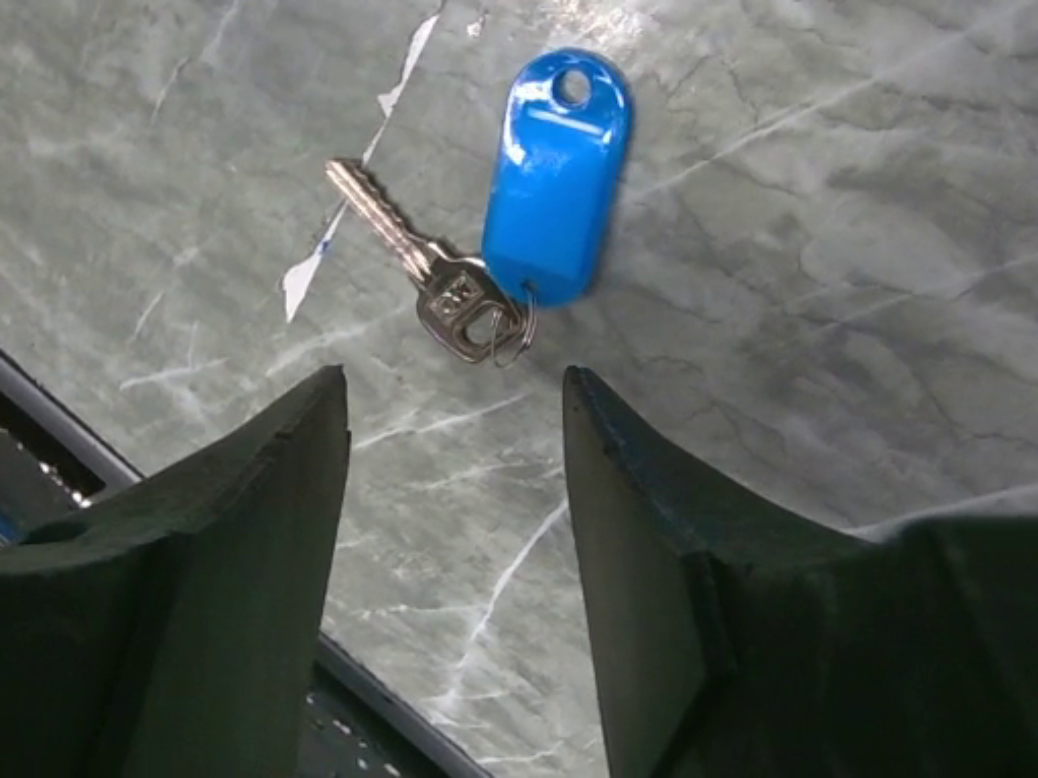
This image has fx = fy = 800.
Which of the blue tag at pixel (567,128) or the key at pixel (472,319) would a wiper moving upward from the image's bottom border reach sooner? Return JSON. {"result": "the key"}
Scanning the photo from top to bottom, which of the key at pixel (472,319) or the blue tag at pixel (567,128) would you reach last? Return JSON. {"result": "the key"}
